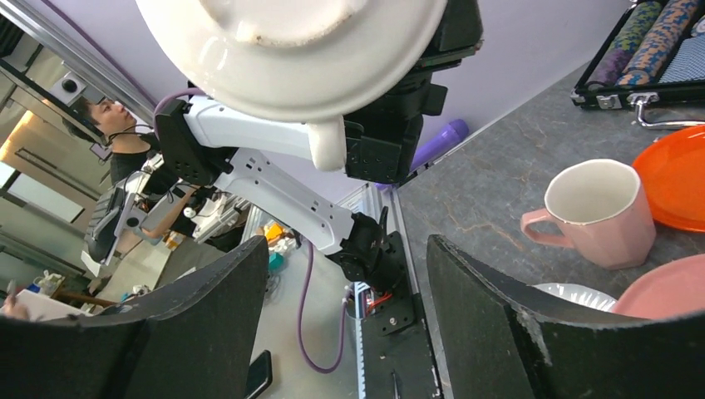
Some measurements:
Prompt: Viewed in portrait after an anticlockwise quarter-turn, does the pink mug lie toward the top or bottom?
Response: top

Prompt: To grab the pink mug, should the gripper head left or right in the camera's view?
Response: right

